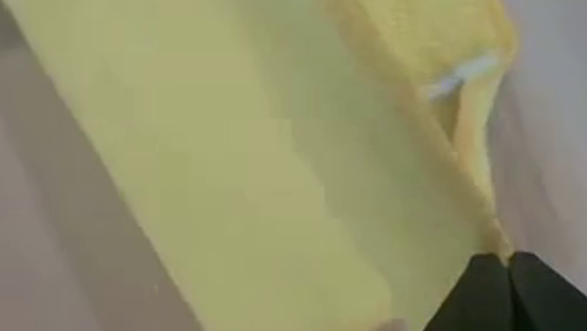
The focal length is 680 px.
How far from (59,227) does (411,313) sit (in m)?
0.114

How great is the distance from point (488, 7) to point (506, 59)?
1.8 cm

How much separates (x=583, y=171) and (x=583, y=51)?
4.1 centimetres

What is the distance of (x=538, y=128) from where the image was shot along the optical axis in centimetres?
21.4

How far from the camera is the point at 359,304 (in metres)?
0.210

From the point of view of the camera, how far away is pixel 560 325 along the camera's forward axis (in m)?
0.073

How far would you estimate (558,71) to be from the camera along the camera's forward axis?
212mm

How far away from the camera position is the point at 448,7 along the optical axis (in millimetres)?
206

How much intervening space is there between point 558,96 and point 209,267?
12.5 cm

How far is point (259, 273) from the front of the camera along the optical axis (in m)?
0.214

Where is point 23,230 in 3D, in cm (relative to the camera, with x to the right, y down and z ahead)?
(-8.2, 2.0, 23.0)

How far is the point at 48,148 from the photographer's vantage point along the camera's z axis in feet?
0.751

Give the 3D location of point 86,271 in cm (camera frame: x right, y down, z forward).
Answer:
(-6.3, 3.4, 22.9)

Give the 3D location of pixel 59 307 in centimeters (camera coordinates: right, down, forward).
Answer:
(-7.2, 4.5, 23.0)

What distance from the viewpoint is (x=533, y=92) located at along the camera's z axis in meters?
0.213

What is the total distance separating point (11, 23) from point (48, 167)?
0.150 feet

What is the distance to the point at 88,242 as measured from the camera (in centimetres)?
22.9

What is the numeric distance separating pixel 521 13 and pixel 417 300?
0.326 ft
